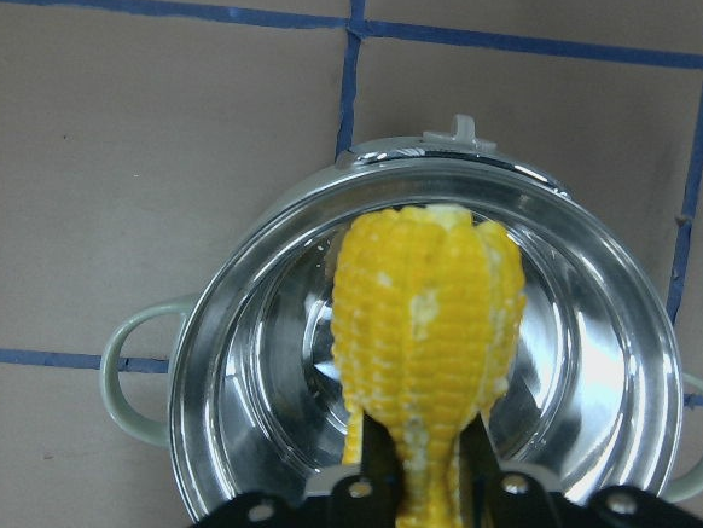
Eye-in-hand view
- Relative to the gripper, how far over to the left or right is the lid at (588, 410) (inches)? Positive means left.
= -4.1
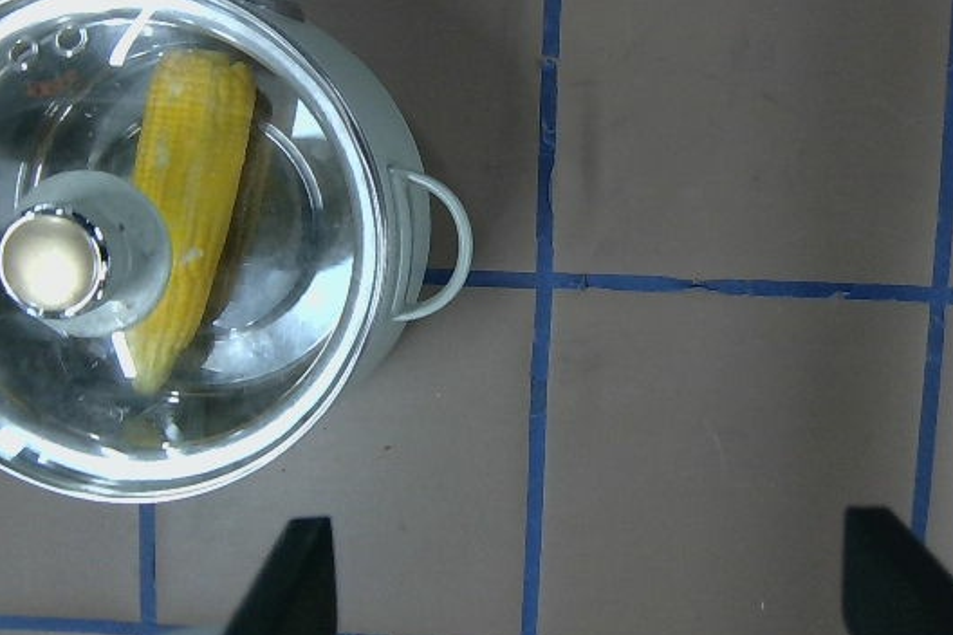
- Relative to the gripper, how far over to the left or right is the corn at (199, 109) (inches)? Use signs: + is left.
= 6.7
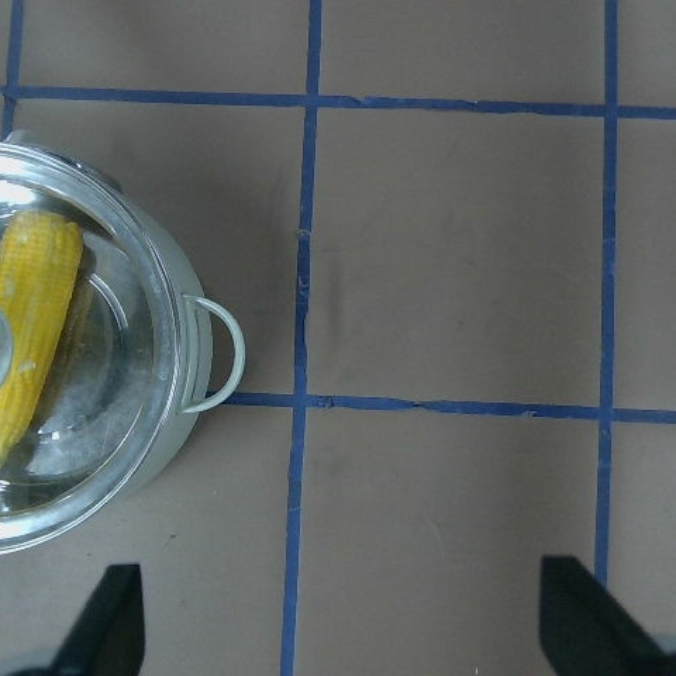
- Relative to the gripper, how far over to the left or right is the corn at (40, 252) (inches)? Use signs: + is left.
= 6.9
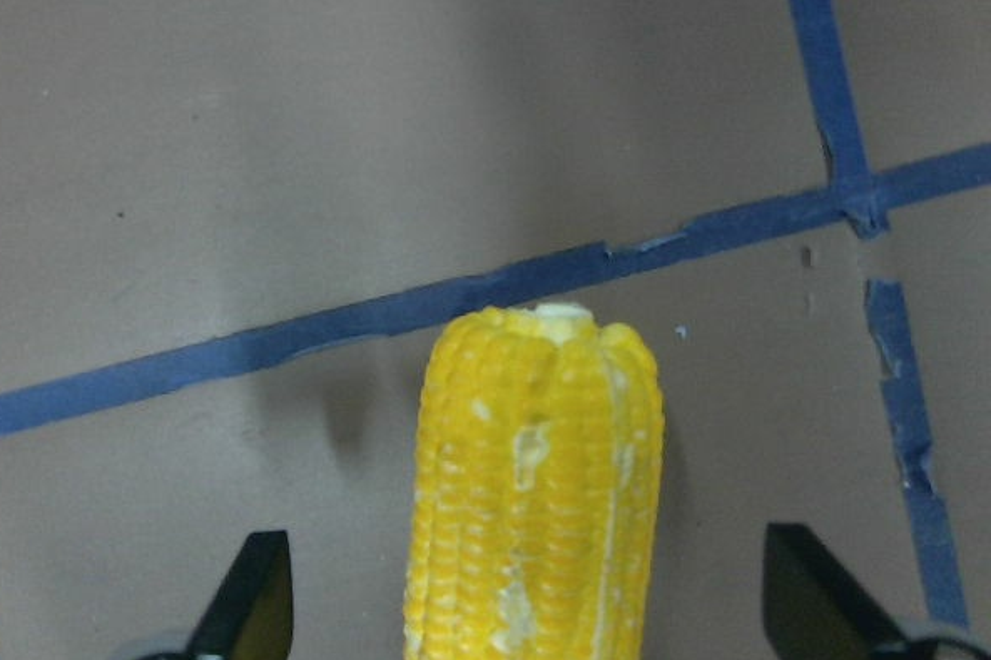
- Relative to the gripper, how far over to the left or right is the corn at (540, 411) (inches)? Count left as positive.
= -0.1
